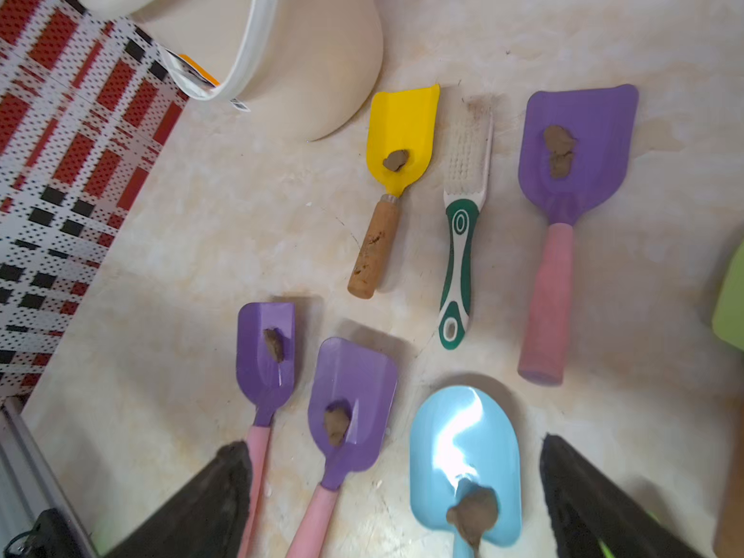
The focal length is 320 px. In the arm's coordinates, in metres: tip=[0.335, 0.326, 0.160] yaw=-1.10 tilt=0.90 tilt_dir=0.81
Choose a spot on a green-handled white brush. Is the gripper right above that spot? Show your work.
Green-handled white brush: pixel (473, 118)
Spot straight below the gripper: (472, 439)
Gap right in the image ≈ 0.021 m
Gap up in the image ≈ 0.246 m
Image right, in the arm's axes = (cos(yaw), sin(yaw)) = (cos(-1.10), sin(-1.10)) = (0.454, -0.891)
Image up, in the arm's axes = (-sin(yaw), cos(yaw)) = (0.891, 0.454)
Move = gap right × image right + gap up × image up = 0.021 × (0.454, -0.891) + 0.246 × (0.891, 0.454) = (0.229, 0.093) m
Goal = tip + move = (0.335, 0.326) + (0.229, 0.093) = (0.564, 0.419) m
Distance to move = √(0.229² + 0.093²) = 0.247 m
Lined up (within 0.02 m)? 0.247 ≥ 0.02, so no
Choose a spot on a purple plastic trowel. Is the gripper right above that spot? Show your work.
Purple plastic trowel: pixel (594, 114)
Spot straight below the gripper: (472, 439)
Gap right in the image ≈ 0.106 m
Gap up in the image ≈ 0.204 m
Image right, in the arm's axes = (cos(yaw), sin(yaw)) = (cos(-1.10), sin(-1.10)) = (0.454, -0.891)
Image up, in the arm's axes = (-sin(yaw), cos(yaw)) = (0.891, 0.454)
Move = gap right × image right + gap up × image up = 0.106 × (0.454, -0.891) + 0.204 × (0.891, 0.454) = (0.230, -0.002) m
Goal = tip + move = (0.335, 0.326) + (0.230, -0.002) = (0.565, 0.324) m
Distance to move = √(0.230² + (-0.002)²) = 0.230 m
Lined up (within 0.02 m)? 0.230 ≥ 0.02, so no
